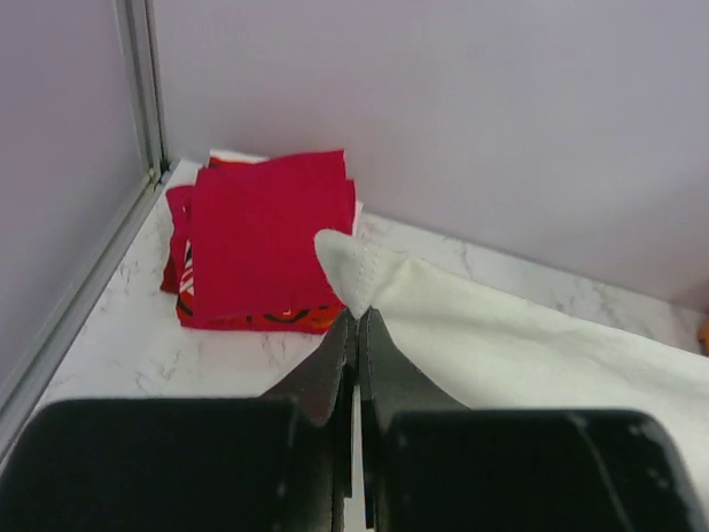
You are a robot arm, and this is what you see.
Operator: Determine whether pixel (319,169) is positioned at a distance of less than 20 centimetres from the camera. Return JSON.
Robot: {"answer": false}
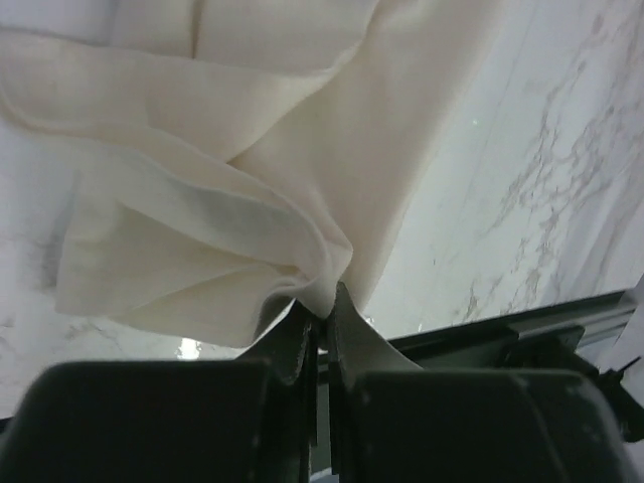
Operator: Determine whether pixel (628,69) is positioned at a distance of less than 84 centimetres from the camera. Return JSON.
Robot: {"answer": true}
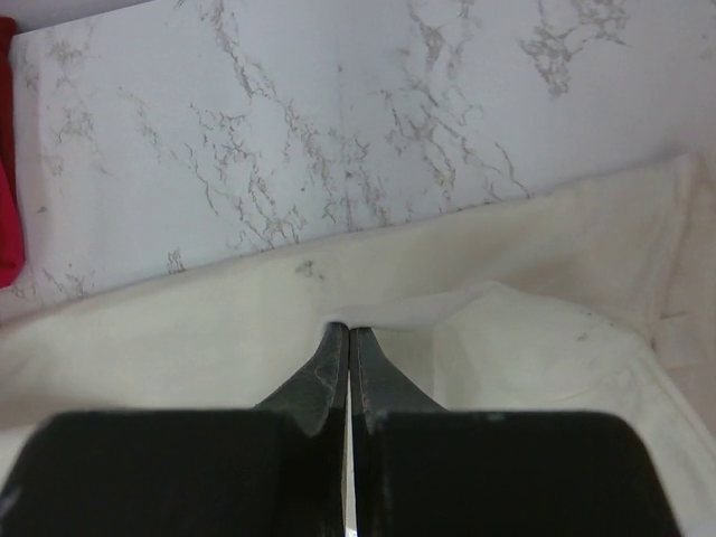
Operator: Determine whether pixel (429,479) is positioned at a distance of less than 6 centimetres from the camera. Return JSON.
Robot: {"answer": true}
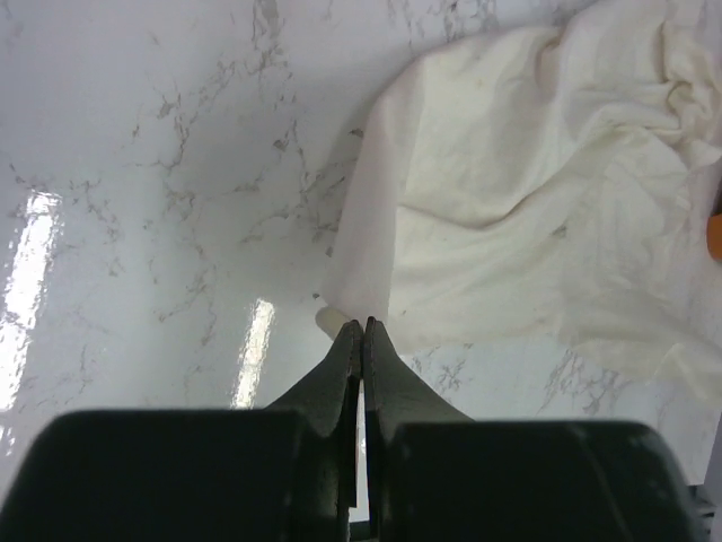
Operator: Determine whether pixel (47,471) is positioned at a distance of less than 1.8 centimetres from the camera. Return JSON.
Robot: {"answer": false}
